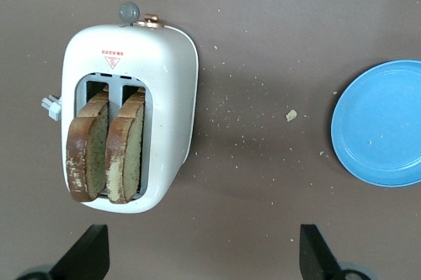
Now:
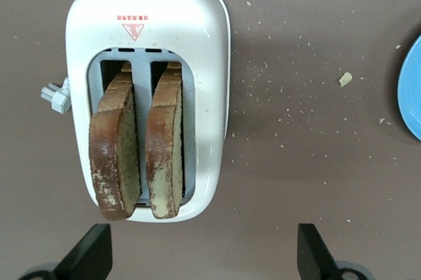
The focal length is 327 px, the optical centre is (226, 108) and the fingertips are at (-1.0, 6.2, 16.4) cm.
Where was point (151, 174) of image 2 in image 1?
[108, 165]
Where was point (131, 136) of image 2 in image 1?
[102, 139]
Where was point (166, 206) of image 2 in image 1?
[117, 191]
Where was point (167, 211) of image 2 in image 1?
[118, 196]
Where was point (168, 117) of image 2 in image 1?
[126, 125]
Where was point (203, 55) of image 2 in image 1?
[161, 84]
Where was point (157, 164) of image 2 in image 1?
[113, 157]
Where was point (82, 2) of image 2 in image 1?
[78, 38]
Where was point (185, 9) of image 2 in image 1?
[151, 50]
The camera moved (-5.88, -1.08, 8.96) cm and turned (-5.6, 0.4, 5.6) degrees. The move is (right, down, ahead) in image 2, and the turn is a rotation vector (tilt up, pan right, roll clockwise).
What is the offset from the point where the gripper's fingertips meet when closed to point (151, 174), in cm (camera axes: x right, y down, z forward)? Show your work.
Match in image 1: (108, 165)
Lens distortion: small
Without the rotation = (108, 165) rotated by (5.6, -0.4, -5.6) degrees = (112, 144)
Parallax in x = 112 - 151 = -39 px
Pixels from centre = 112 - 226 = -114 px
Depth = (focal length * move right - pixels from centre * move ahead) / parallax = (327 * (-5.88) - (-114) * 8.96) / (-39) = (-1922.76 - (-1021.44)) / (-39) = -901.32 / (-39) = 23.1 cm
Right of the camera = (x - centre x) * depth / focal length = (151 - 226) * 23.1 / 327 = -5.3 cm
Down from the camera = (y - centre y) * depth / focal length = (174 - 108) * 23.1 / 327 = 4.7 cm
From the fingertips = (right, down, depth) - fingertips = (-5.3, 4.7, 23.1) - (-1.0, 6.2, 16.4) = (-4.3, -1.5, 6.7) cm
Would closing now pinch that exact spot? no
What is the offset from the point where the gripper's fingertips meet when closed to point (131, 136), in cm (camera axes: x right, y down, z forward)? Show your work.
Match in image 1: (102, 139)
Lens distortion: small
Without the rotation = (102, 139) rotated by (5.6, -0.4, -5.6) degrees = (102, 119)
Parallax in x = 102 - 131 = -29 px
Pixels from centre = 102 - 226 = -124 px
Depth = (focal length * move right - pixels from centre * move ahead) / parallax = (327 * (-5.88) - (-124) * 8.96) / (-29) = (-1922.76 - (-1111.04)) / (-29) = -811.72 / (-29) = 28.0 cm
Right of the camera = (x - centre x) * depth / focal length = (131 - 226) * 28.0 / 327 = -8.1 cm
Down from the camera = (y - centre y) * depth / focal length = (136 - 108) * 28.0 / 327 = 2.4 cm
From the fingertips = (right, down, depth) - fingertips = (-8.1, 2.4, 28.0) - (-1.0, 6.2, 16.4) = (-7.1, -3.8, 11.6) cm
Would closing now pinch that exact spot? no
